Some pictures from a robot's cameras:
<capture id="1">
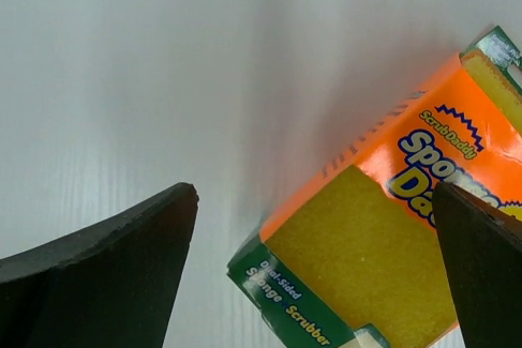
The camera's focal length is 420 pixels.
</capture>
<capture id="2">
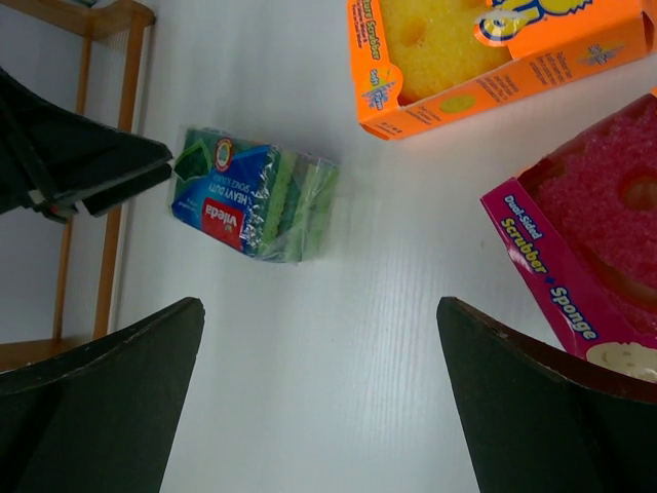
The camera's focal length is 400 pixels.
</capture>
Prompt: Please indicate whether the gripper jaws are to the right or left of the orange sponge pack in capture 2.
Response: left

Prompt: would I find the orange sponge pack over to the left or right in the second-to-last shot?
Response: right

